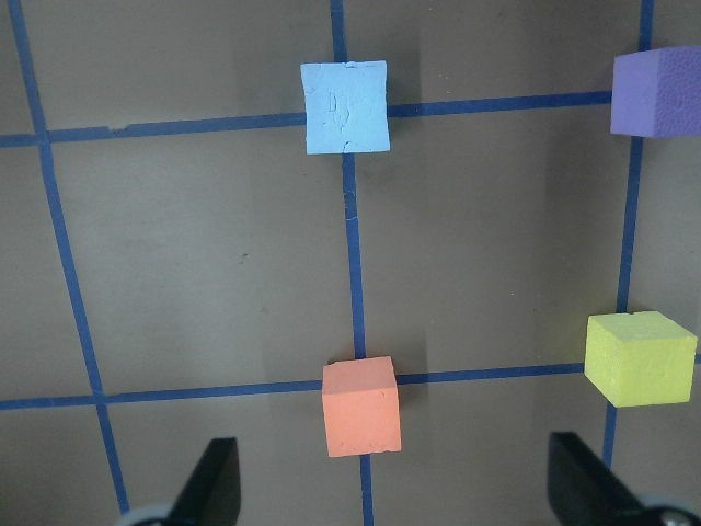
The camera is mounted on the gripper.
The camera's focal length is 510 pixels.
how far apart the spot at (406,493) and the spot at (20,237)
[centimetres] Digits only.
43.0
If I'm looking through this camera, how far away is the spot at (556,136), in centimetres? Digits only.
41.6
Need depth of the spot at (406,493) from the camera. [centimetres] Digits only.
51.3
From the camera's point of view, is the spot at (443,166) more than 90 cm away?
No
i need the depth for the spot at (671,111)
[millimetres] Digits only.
351
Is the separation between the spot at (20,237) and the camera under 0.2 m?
No
